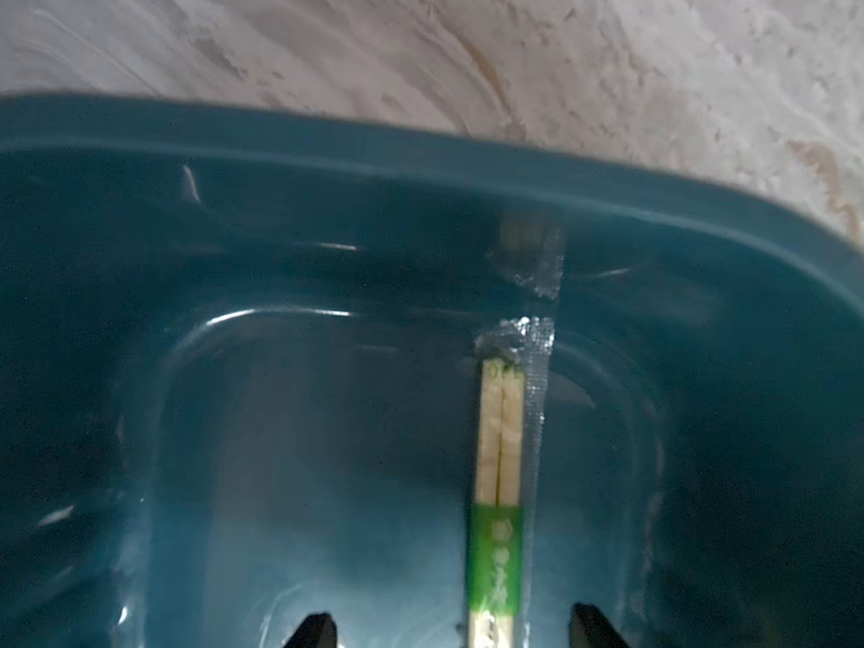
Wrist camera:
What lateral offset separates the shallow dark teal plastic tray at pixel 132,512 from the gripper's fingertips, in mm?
left 83 mm
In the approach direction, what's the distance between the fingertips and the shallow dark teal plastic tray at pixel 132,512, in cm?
approx. 2.7 cm
